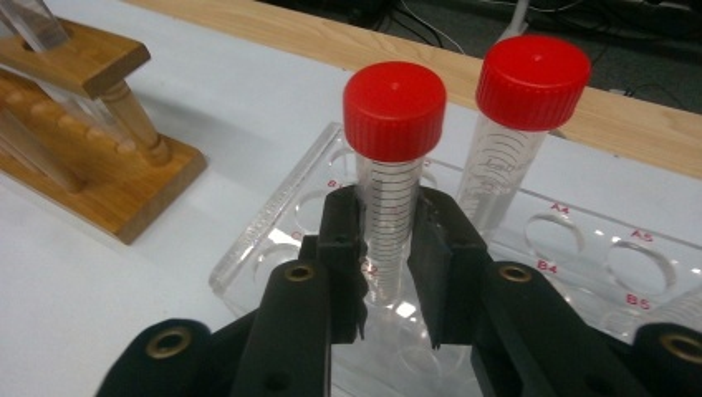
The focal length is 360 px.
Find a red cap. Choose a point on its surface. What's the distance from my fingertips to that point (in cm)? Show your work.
Where the fingertips would meet: pixel (378, 219), depth ~ 11.2 cm
Red cap: pixel (396, 91), depth ~ 5.8 cm
Ahead = object depth - fingertip depth = 5.8 - 11.2 = -5.4 cm
Right of the fingertips ~ -0.1 cm
Down from the fingertips ~ -2.4 cm
Total distance = sqrt(ahead**2 + right**2 + down**2) = sqrt((-5.4)**2 + (-0.1)**2 + (-2.4)**2) = 5.9 cm
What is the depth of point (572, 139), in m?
0.261
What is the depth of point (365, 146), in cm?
6.2
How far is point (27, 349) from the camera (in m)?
0.168
